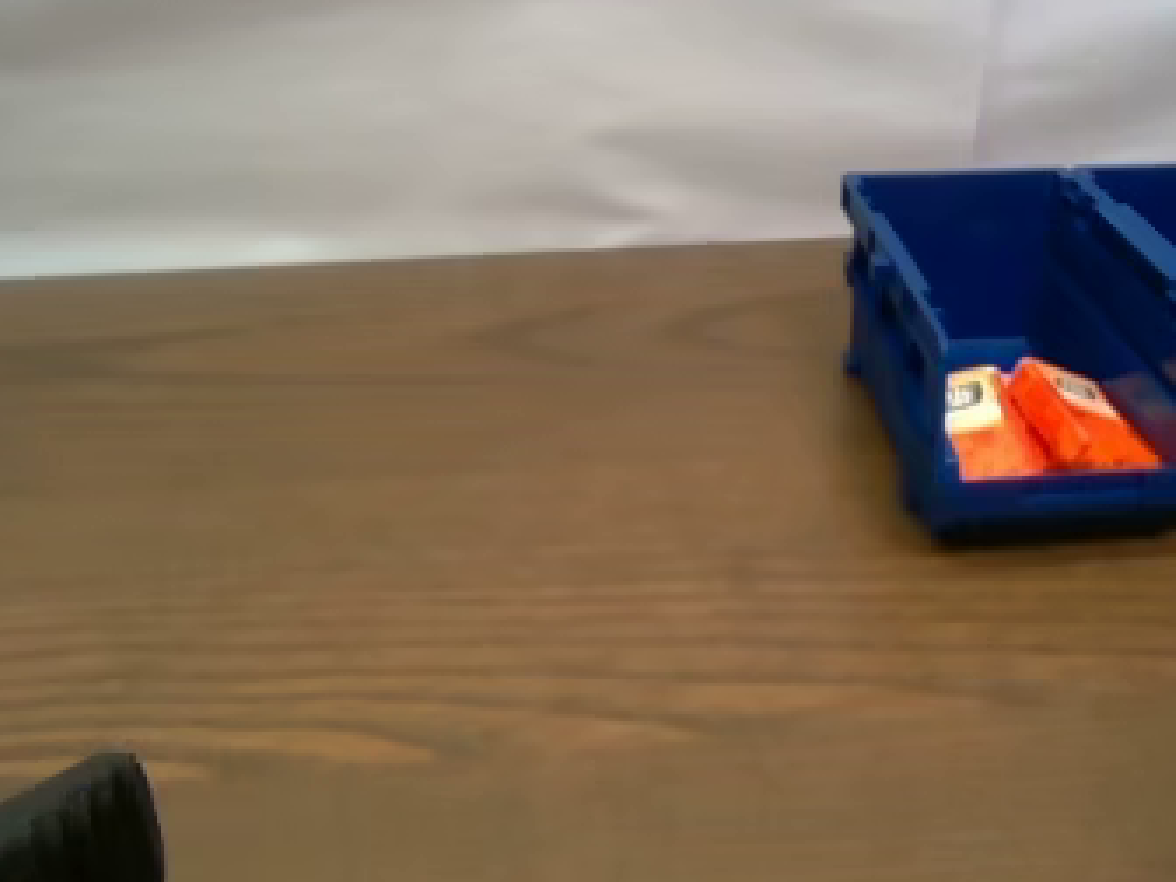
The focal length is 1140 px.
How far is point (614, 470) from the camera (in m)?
0.439
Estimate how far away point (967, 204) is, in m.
0.472
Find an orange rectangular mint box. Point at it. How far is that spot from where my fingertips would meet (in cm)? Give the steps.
Where the fingertips would meet: at (685, 836), depth ≈ 9.6 cm
Orange rectangular mint box: at (1069, 411), depth ≈ 39.1 cm
Ahead = object depth - fingertip depth = 39.1 - 9.6 = 29.5 cm
Right of the fingertips ≈ 13.3 cm
Down from the fingertips ≈ -3.8 cm
Straight-line distance = √(ahead² + right² + down²) = √(29.5² + 13.3² + (-3.8)²) = 32.6 cm
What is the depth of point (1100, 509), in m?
0.374
